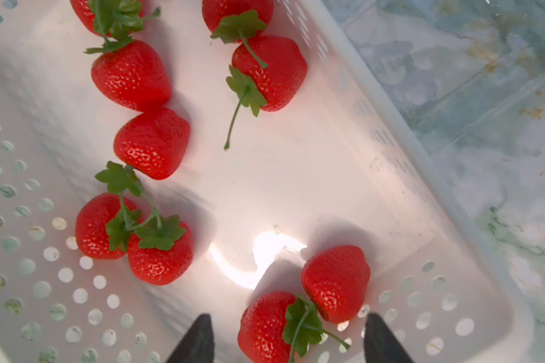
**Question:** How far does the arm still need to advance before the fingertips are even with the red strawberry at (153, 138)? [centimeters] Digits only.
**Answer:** 11.2

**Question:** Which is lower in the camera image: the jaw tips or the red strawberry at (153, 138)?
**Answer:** the jaw tips

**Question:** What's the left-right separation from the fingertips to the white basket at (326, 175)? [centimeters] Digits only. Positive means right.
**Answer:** 3.1

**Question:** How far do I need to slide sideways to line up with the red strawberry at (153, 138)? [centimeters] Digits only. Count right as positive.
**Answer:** -7.6

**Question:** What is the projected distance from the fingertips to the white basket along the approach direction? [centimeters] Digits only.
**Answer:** 11.5

